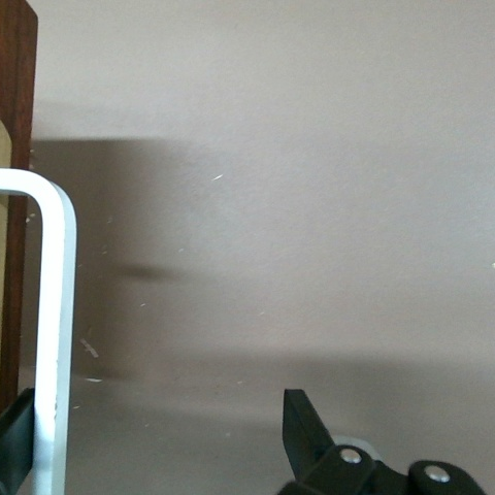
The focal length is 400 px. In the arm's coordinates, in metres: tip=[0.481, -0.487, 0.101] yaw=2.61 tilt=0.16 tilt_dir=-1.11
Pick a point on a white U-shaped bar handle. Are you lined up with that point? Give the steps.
White U-shaped bar handle: at (2, 180)
Spot straight below the gripper: (199, 341)
Gap right in the image ~ -0.051 m
Gap up in the image ~ 0.088 m
Image right, in the arm's axes = (cos(yaw), sin(yaw)) = (cos(2.61), sin(2.61)) = (-0.862, 0.507)
Image up, in the arm's axes = (-sin(yaw), cos(yaw)) = (-0.507, -0.862)
Move = gap right * image right + gap up * image up = -0.051 * (-0.862, 0.507) + 0.088 * (-0.507, -0.862) = (-0.001, -0.102) m
New position = tip + move = (0.481, -0.487) + (-0.001, -0.102) = (0.480, -0.589) m
Distance to move = sqrt((-0.001)**2 + (-0.102)**2) = 0.102 m
Lined up (within 0.02 m)? 0.102 >= 0.02, so no
